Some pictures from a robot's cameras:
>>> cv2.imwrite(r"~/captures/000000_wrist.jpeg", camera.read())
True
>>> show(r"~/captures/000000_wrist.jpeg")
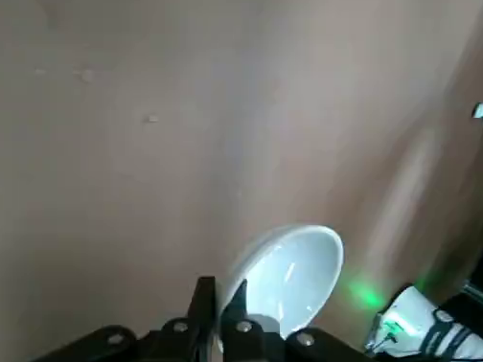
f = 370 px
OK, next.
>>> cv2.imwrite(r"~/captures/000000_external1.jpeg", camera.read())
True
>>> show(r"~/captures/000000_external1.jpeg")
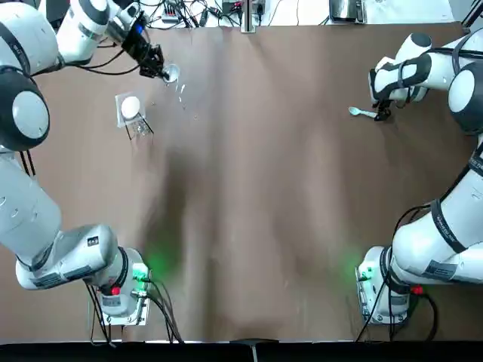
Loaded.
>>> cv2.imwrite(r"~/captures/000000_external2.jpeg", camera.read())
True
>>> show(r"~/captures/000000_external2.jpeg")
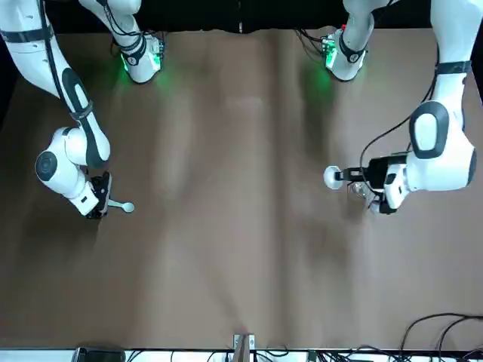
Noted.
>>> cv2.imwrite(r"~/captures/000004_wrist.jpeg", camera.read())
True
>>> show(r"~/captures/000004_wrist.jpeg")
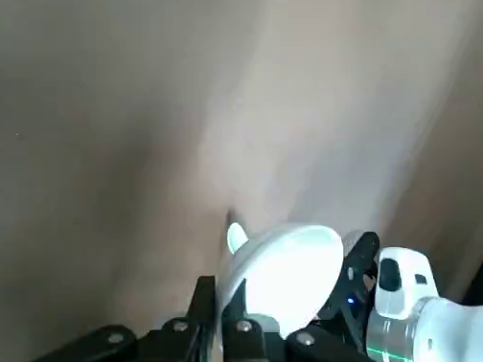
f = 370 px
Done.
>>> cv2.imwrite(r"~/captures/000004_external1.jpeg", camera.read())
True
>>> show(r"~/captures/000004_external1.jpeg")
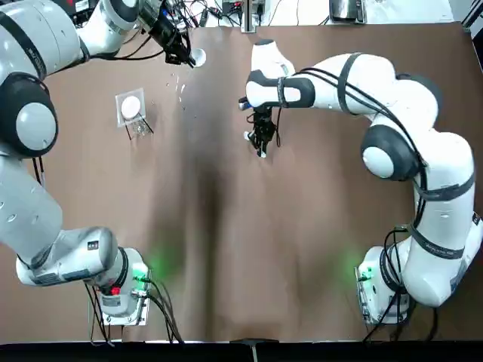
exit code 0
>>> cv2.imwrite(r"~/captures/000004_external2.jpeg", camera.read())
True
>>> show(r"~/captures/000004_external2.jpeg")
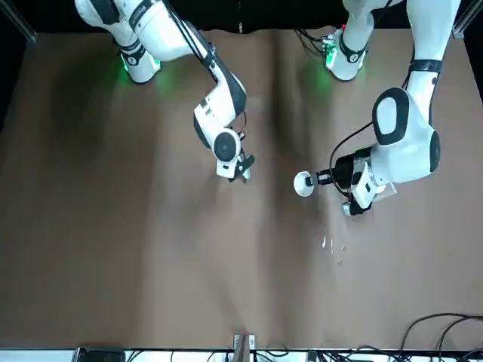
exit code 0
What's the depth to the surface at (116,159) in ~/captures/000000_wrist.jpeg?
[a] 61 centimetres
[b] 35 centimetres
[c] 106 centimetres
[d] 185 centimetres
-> [b]
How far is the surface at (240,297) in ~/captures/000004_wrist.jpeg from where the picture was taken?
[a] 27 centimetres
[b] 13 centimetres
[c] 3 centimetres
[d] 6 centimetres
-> [b]
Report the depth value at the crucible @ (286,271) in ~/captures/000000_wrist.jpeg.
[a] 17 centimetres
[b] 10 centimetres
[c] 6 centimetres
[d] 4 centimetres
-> [a]
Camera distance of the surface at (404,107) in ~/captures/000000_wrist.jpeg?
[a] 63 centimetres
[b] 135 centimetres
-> [a]
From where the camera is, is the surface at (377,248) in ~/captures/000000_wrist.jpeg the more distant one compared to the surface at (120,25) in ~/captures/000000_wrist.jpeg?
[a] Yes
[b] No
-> [a]
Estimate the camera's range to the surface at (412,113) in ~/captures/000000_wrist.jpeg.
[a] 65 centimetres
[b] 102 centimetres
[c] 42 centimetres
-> [a]
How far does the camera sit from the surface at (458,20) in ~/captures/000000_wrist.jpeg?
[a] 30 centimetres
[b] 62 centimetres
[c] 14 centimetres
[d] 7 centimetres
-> [b]
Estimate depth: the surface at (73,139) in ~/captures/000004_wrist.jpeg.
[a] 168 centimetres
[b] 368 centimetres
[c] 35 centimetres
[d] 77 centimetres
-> [c]
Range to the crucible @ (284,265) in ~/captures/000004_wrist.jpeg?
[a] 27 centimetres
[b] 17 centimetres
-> [b]
